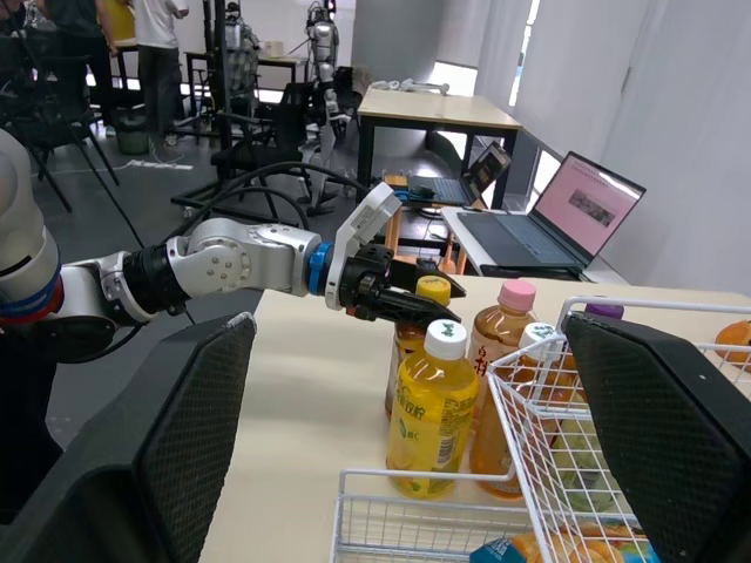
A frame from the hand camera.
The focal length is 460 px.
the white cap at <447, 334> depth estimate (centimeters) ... 32.6
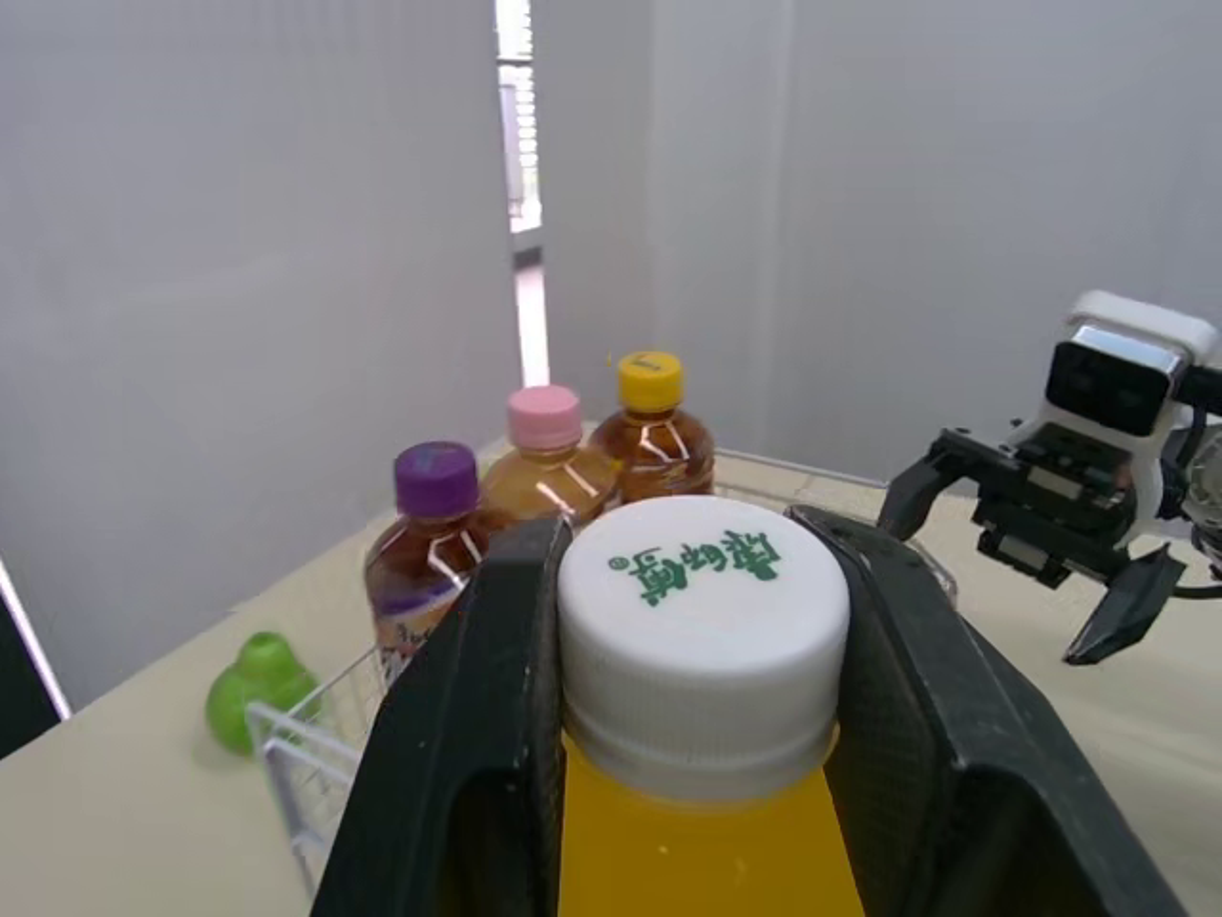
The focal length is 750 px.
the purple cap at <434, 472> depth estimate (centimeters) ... 26.7
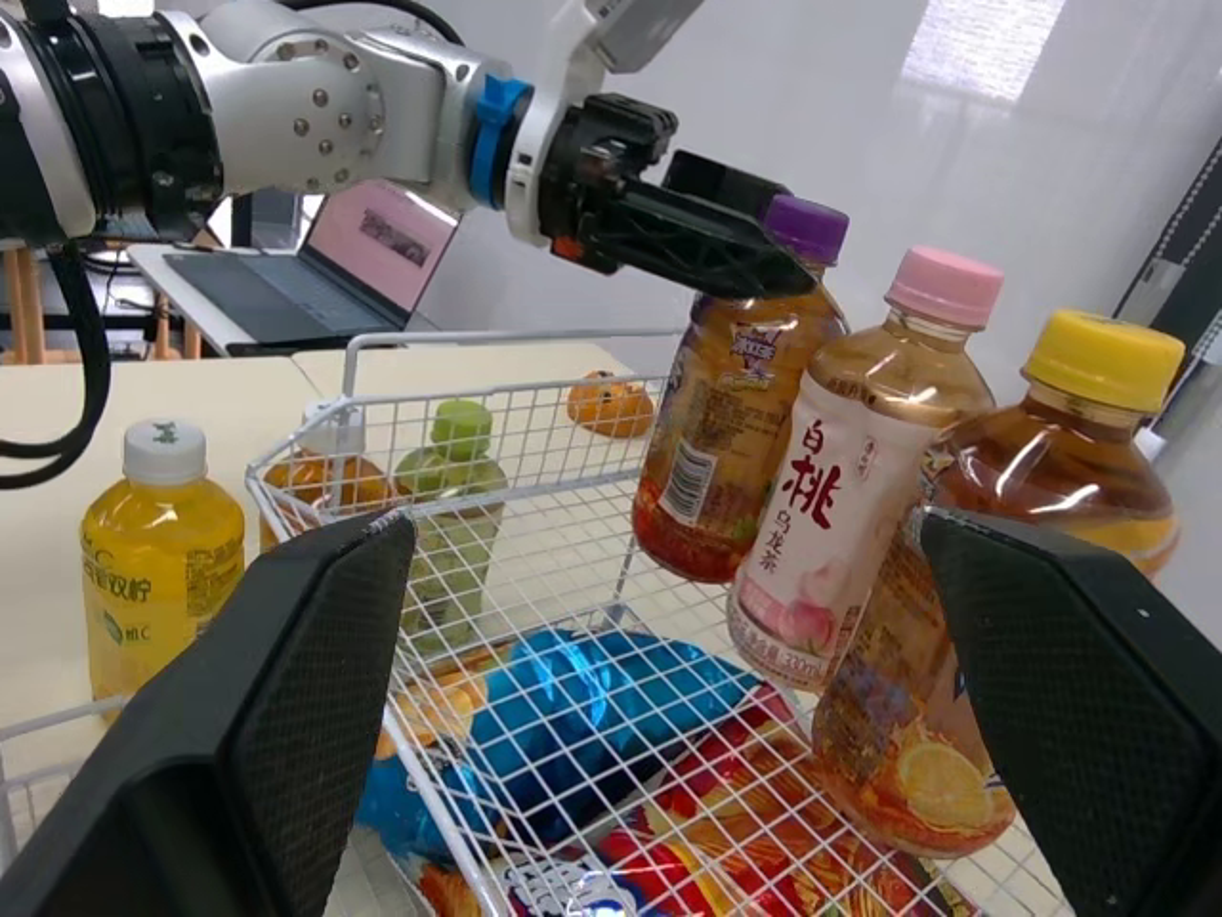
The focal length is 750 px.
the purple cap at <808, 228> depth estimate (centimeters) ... 25.8
